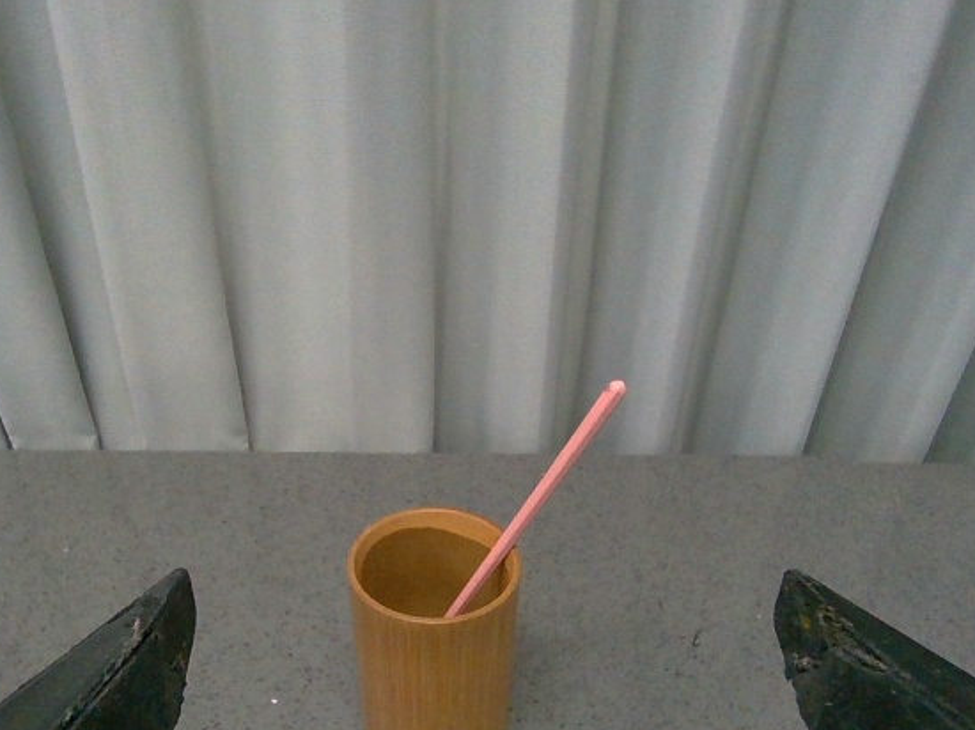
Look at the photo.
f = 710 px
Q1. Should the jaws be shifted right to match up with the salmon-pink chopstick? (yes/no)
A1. Yes

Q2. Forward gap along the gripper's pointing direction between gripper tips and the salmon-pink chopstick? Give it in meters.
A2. 0.195 m

